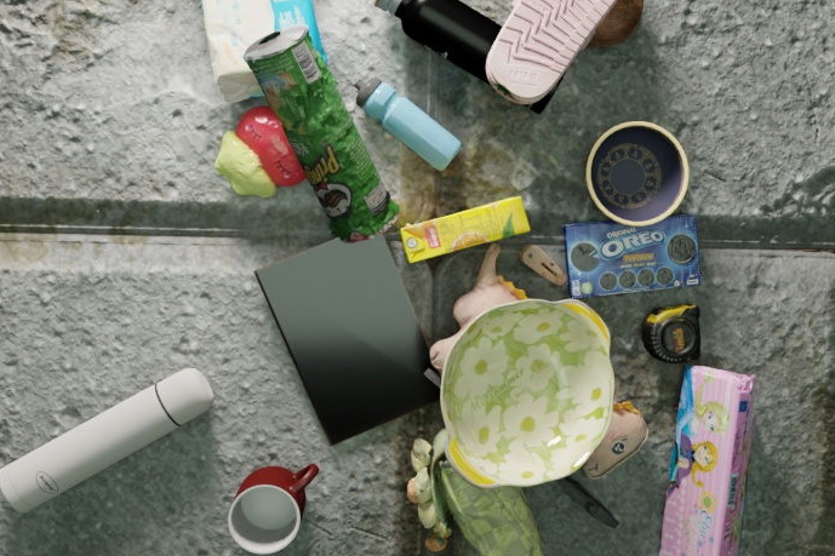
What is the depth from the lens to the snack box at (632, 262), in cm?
124.5
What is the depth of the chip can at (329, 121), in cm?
112.9
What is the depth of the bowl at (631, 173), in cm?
122.2
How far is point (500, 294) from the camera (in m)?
1.19
